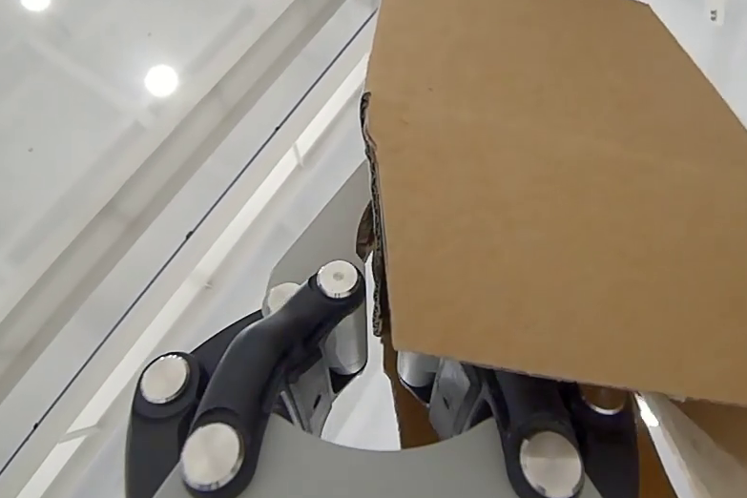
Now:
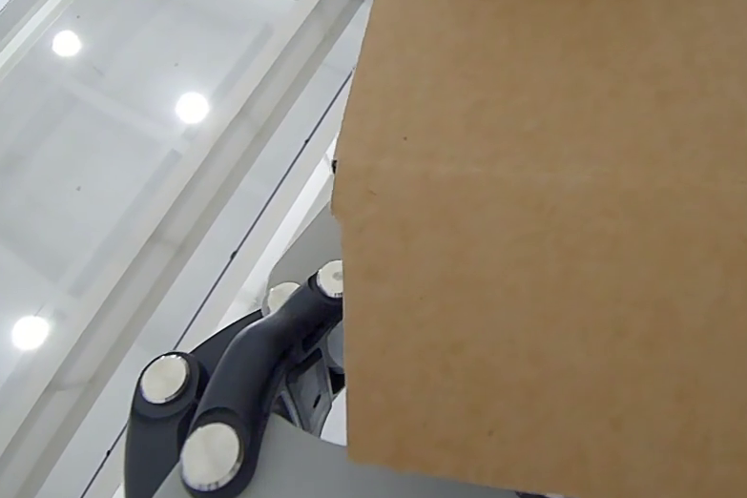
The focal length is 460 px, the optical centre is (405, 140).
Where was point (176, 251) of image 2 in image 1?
[129, 225]
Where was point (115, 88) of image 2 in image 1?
[83, 50]
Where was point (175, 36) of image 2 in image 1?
[152, 4]
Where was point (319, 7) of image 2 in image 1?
out of view
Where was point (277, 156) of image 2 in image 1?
[244, 139]
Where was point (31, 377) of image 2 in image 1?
out of view
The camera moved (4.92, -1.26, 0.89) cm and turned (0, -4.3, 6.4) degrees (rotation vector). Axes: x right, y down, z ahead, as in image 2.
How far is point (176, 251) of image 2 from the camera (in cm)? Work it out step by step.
In image 1: (129, 225)
Lens distortion: small
With the camera's turn undone = (129, 225) rotated by (0, 4.3, -6.4) degrees = (184, 249)
Parallax in x = 184 - 176 = 8 px, too small to triangulate
Depth by eye ≈ 350.1 cm
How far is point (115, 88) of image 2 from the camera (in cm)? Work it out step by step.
In image 1: (83, 50)
Lens distortion: small
With the camera's turn undone = (83, 50) rotated by (0, 4.3, -6.4) degrees = (124, 87)
Parallax in x = 124 - 115 = 9 px, too small to triangulate
Depth by eye ≈ 360.5 cm
